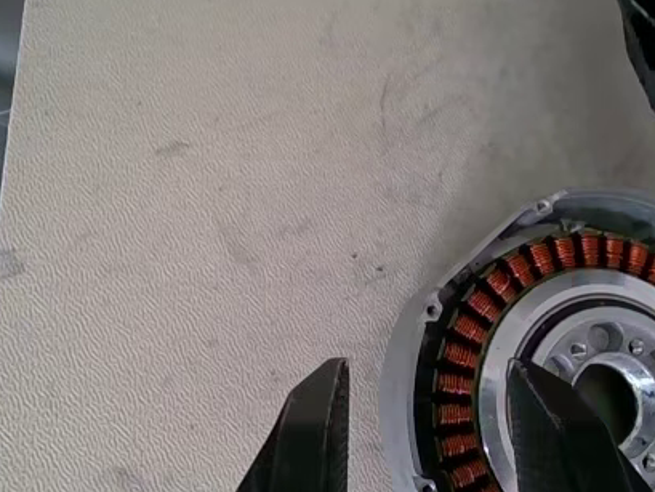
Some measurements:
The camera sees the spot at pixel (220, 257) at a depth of 6 in.
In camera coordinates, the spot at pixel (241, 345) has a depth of 5 in.
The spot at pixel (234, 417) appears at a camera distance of 5 in.
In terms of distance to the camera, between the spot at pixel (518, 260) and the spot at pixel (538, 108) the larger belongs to the spot at pixel (538, 108).
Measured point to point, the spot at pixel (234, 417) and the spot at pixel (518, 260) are 3 in apart.
